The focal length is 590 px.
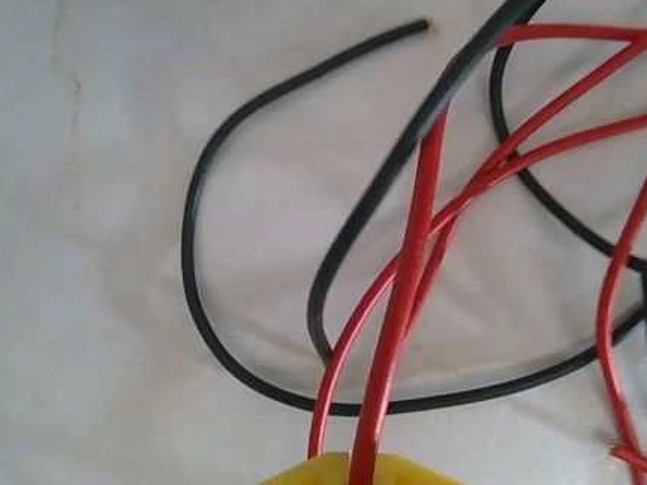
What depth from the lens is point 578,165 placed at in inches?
5.66

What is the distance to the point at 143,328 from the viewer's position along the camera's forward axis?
0.505ft

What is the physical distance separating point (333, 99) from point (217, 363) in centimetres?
7.3

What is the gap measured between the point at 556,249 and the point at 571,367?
30mm

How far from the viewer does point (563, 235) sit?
0.472 ft

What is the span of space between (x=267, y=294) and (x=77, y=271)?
0.05 m

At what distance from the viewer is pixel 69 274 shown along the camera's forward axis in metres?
0.16

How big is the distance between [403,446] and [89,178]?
0.11 meters

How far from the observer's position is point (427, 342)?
14.7 centimetres

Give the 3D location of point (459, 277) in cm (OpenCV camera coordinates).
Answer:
(3.4, 0.9, 14.6)

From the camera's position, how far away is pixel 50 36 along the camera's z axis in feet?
0.52

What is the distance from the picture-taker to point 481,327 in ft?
0.48

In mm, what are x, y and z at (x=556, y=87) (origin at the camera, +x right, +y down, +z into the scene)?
(58, -38, 145)

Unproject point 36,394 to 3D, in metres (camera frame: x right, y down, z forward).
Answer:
(-0.076, 0.040, 0.156)

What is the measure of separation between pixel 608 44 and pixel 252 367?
0.12 m

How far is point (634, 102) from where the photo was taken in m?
0.14

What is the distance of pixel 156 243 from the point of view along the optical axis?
0.504 ft

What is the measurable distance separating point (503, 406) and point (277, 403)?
0.188 feet
